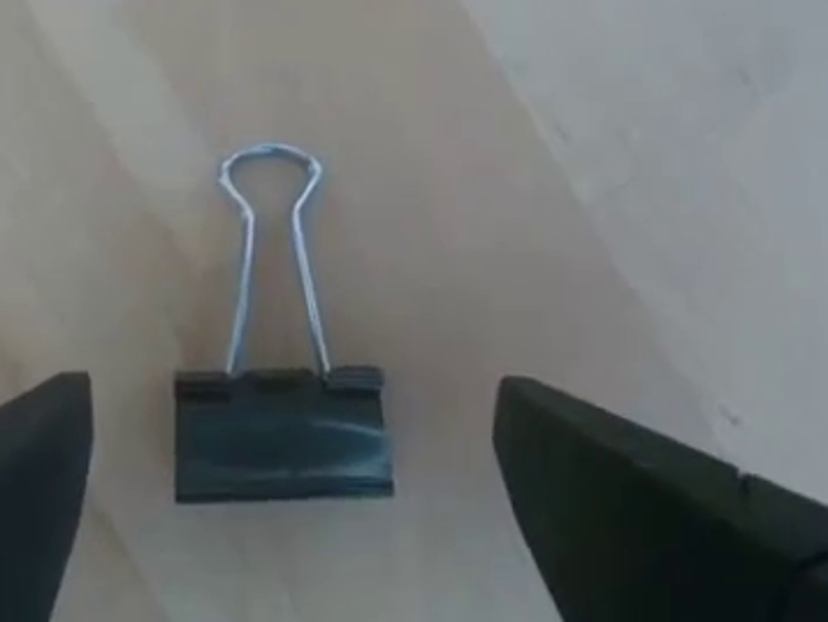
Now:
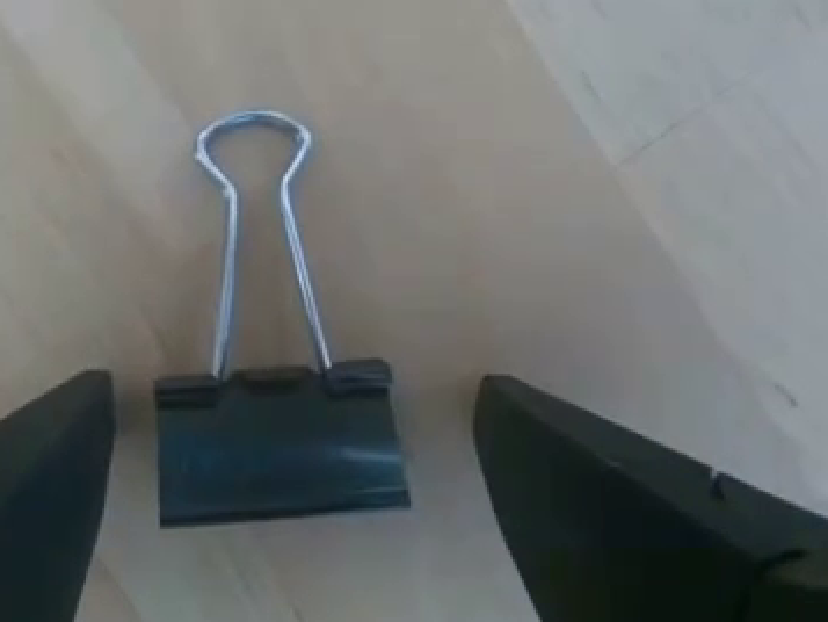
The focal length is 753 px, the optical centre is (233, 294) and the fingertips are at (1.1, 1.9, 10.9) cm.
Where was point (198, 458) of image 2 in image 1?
[211, 444]
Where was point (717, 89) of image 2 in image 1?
[674, 143]
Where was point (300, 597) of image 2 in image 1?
[293, 571]
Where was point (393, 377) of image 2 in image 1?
[384, 380]
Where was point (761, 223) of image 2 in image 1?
[709, 262]
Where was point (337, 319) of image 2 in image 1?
[337, 330]
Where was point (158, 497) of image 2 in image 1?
[174, 477]
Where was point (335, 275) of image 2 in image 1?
[336, 290]
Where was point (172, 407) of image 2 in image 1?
[191, 397]
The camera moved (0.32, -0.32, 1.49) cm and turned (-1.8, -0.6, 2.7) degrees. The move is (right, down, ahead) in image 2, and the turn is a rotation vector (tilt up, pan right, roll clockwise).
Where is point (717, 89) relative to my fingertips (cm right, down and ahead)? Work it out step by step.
Match in image 1: (674, 143)
Lens distortion: small
With the camera's turn undone = (674, 143) rotated by (1.8, 0.6, -2.7) degrees = (680, 96)
Shift in x = 680 - 717 = -37 px
Pixels from centre = 680 - 233 = 447 px
Depth = (focal length * move right - pixels from centre * move ahead) / shift = (753 * 0.32 - 447 * 1.49) / (-37) = (240.96 - 666.03) / (-37) = -425.07 / (-37) = 11.5 cm
Right of the camera = (x - centre x) * depth / focal length = (717 - 233) * 11.5 / 753 = 7.4 cm
Down from the camera = (y - centre y) * depth / focal length = (89 - 294) * 11.5 / 753 = -3.1 cm
Offset = (right, down, depth) - fingertips = (7.4, -3.1, 11.5) - (1.1, 1.9, 10.9) = (6.3, -5.0, 0.6) cm
If I closed now, would that point be between the fingertips? no
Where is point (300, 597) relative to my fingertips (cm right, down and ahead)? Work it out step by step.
Match in image 1: (293, 571)
Lens distortion: small
With the camera's turn undone = (293, 571) rotated by (1.8, 0.6, -2.7) degrees = (313, 541)
Shift in y = 541 - 597 = -56 px
Pixels from centre = 541 - 294 = 247 px
Depth = (focal length * move down - pixels from centre * move ahead) / shift = (753 * (-0.32) - 247 * 1.49) / (-56) = (-240.96 - 368.03) / (-56) = -608.99 / (-56) = 10.9 cm
Right of the camera = (x - centre x) * depth / focal length = (300 - 233) * 10.9 / 753 = 1.0 cm
Down from the camera = (y - centre y) * depth / focal length = (597 - 294) * 10.9 / 753 = 4.4 cm
Offset = (right, down, depth) - fingertips = (1.0, 4.4, 10.9) - (1.1, 1.9, 10.9) = (-0.1, 2.5, 0.0) cm
If I closed now, would that point be between the fingertips? no
